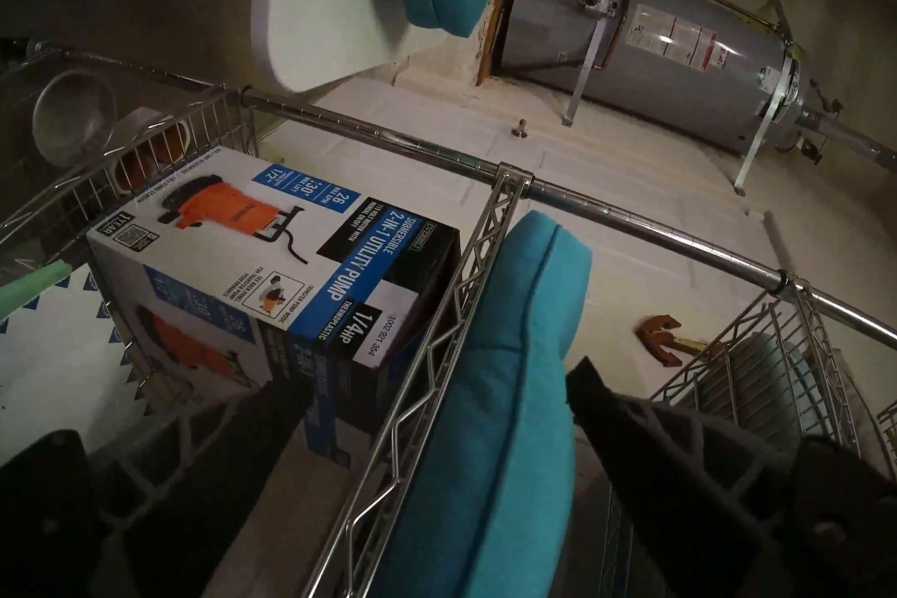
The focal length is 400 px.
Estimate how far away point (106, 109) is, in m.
0.64
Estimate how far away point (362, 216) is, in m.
0.43
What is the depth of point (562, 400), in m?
0.25
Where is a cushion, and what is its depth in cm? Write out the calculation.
Position in the image: (506, 423)
Edges: (424, 452), (570, 509)
Size in pixels = √((570 − 424)² + (509 − 452)²) = 157 px
True size ≈ 8.7 cm
Distance = focal length × true size ÷ size in pixels = 400 × 8.7 ÷ 157 = 22.2 cm
